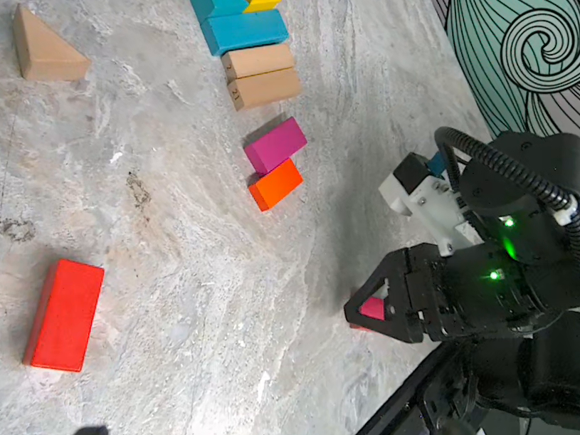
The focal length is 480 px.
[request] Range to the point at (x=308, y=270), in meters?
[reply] 0.440 m
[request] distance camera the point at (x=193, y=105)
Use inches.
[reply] 15.7 in
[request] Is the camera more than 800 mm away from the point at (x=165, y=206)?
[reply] no
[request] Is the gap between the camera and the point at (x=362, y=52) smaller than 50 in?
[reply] yes
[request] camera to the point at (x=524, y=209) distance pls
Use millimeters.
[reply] 282 mm
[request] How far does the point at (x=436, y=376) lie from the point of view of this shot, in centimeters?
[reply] 49.6 cm
